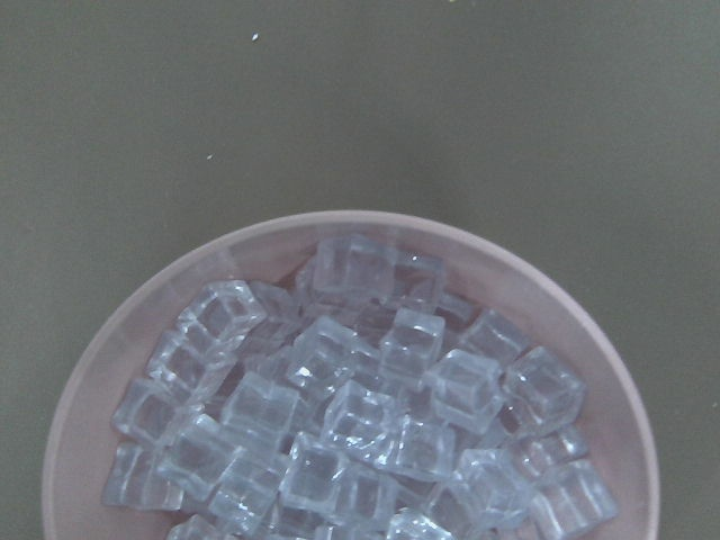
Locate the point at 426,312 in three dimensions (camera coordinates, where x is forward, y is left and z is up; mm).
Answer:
(218, -28, -16)

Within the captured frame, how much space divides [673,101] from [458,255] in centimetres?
14.0

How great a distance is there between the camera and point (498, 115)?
25.6cm

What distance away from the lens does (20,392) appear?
26.5 centimetres

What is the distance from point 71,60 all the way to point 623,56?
10.47 inches

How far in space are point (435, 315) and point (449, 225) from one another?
60 mm

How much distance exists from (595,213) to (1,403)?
31.6 centimetres

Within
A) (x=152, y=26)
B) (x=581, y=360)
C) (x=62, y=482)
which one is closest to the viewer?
(x=62, y=482)

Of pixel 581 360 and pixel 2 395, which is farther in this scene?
pixel 2 395

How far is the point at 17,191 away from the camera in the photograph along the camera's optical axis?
0.254 meters

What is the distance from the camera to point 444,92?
0.833 feet

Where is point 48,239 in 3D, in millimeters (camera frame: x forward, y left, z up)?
(256, 153, 17)

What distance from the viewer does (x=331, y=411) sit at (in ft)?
0.691

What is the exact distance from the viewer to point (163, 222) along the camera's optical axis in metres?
0.257

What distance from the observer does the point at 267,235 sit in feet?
0.732

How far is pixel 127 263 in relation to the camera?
25.9 cm

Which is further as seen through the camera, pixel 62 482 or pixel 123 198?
pixel 123 198

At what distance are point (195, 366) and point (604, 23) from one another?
24.7cm

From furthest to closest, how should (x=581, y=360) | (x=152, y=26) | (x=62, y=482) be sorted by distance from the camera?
1. (x=152, y=26)
2. (x=581, y=360)
3. (x=62, y=482)

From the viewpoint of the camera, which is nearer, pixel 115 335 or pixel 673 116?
pixel 115 335

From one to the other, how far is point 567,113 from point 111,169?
0.224 meters

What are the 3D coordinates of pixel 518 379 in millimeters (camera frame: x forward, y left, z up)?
(211, -63, -43)

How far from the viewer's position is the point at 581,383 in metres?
0.211
